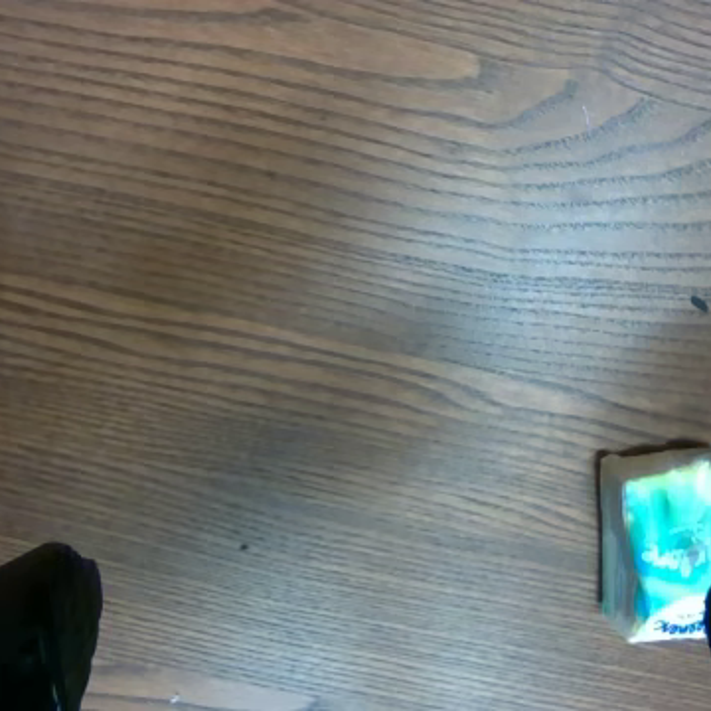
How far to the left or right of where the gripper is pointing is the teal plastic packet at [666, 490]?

10.4cm right, more or less.

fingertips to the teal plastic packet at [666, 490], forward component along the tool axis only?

Looks like 13.1cm.

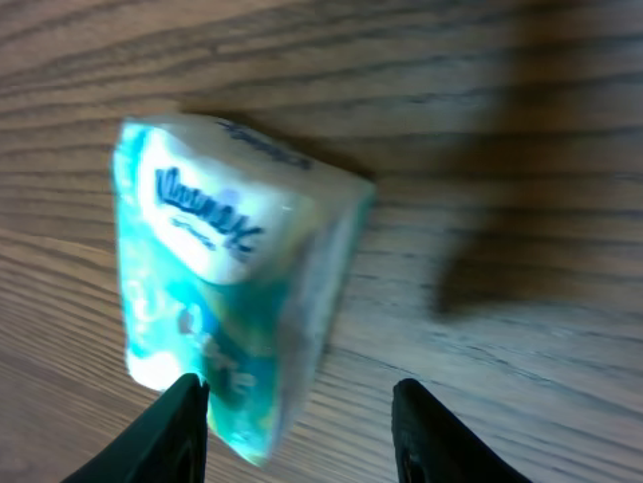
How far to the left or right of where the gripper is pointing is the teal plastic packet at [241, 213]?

1.3cm left, more or less.

